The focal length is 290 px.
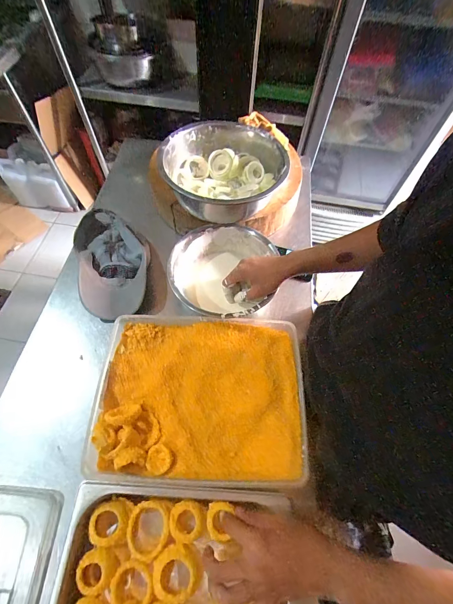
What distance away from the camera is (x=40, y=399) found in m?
0.557

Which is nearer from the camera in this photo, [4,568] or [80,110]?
[4,568]

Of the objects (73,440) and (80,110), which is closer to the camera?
(73,440)

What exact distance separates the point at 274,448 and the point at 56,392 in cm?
42.0

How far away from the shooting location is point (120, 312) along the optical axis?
638 millimetres

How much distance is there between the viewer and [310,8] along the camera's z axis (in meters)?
1.114

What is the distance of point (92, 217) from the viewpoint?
0.683 meters

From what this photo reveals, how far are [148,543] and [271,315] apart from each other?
0.457 meters

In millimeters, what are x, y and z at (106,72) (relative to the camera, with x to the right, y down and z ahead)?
(-504, -965, 1237)

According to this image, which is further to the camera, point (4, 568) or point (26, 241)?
point (26, 241)

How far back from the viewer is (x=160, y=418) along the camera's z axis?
52.0cm

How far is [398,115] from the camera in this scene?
4.793ft

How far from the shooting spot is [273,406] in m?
0.520

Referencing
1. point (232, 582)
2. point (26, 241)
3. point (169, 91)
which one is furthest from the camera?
point (26, 241)

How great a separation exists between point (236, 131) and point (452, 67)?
1.379 m

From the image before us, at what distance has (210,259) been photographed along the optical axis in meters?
0.719

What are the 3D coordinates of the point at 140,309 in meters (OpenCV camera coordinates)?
(-0.190, 0.017, 0.650)

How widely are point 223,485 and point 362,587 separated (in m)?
0.201

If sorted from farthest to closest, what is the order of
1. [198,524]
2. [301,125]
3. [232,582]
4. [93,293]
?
[301,125]
[93,293]
[198,524]
[232,582]

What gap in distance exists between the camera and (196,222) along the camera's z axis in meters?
0.700

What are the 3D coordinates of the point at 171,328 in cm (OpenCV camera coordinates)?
(-11.3, 5.5, 60.1)

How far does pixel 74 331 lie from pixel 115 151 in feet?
4.586

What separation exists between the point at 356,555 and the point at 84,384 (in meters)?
0.511
